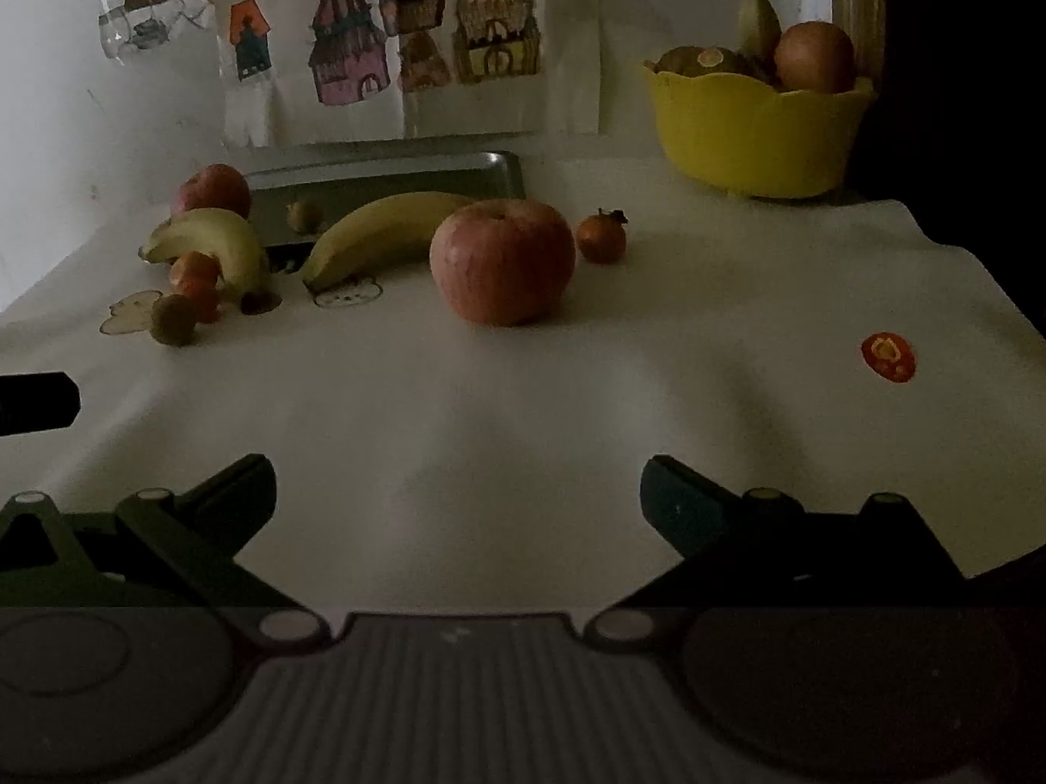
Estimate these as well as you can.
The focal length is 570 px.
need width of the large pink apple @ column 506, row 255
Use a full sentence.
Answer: From the image, the width of the large pink apple @ column 506, row 255 is estimated at 7 centimetres.
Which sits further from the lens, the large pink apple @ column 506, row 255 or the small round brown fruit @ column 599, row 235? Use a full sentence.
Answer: Of the pair the small round brown fruit @ column 599, row 235 and the large pink apple @ column 506, row 255, the one farther out is the small round brown fruit.
